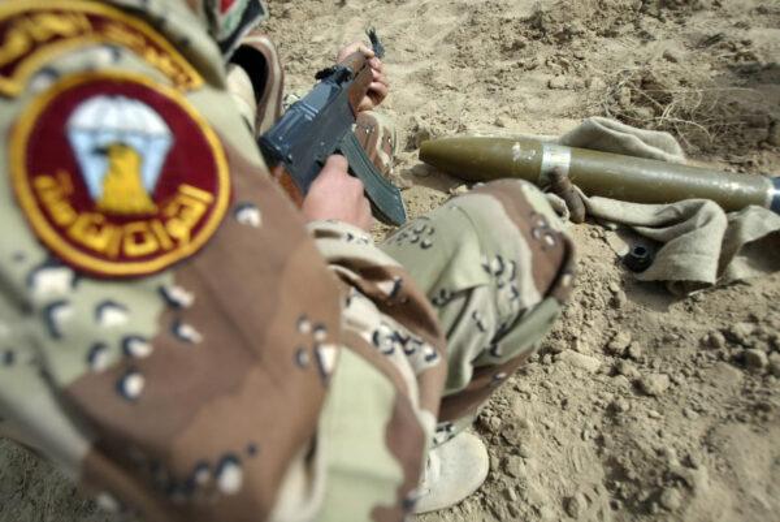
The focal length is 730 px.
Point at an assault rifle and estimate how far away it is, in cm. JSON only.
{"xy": [330, 136], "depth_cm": 106.5}
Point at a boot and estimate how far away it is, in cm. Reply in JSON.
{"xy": [453, 473], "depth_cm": 98.2}
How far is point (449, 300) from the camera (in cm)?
74.2
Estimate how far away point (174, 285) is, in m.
0.513
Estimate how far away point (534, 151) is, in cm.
134.0
